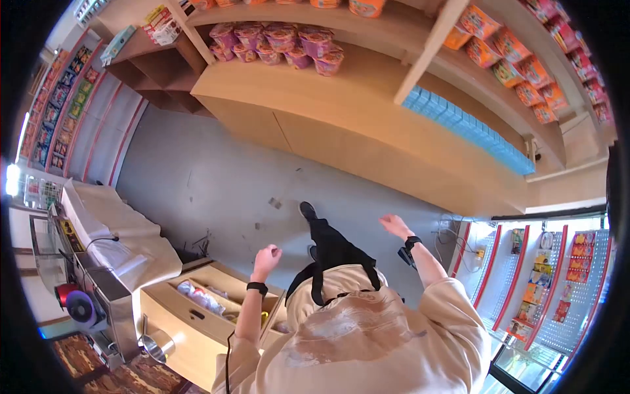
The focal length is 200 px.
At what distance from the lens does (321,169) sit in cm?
134.4

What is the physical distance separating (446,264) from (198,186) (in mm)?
2178

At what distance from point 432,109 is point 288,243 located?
1.287 m

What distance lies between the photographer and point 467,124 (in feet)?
2.085

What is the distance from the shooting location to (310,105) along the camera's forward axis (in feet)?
2.858

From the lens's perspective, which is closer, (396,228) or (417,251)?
(417,251)

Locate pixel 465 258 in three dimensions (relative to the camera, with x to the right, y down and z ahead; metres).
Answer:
(1.178, 0.523, 1.190)

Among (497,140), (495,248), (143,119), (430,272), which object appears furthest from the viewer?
(143,119)

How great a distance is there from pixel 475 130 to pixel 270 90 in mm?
943

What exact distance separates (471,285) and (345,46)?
6.194 feet

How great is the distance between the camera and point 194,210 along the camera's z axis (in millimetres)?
1487

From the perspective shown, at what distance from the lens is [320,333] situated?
0.974ft

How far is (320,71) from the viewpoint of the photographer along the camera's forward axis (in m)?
0.740

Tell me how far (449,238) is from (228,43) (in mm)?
1973

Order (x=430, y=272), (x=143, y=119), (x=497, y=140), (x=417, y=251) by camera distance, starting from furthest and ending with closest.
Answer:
(x=143, y=119), (x=497, y=140), (x=417, y=251), (x=430, y=272)

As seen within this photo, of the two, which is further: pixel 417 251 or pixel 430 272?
pixel 417 251

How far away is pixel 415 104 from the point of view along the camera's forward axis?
69.9cm

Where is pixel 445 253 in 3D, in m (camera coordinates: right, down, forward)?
(1.086, 0.522, 1.371)

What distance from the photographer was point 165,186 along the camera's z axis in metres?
1.555

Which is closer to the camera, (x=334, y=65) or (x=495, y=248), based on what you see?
(x=334, y=65)

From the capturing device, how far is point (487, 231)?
121.5cm

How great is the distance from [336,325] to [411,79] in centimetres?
75.4

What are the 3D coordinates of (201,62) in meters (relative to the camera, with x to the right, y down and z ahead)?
(-0.593, -0.674, 0.774)
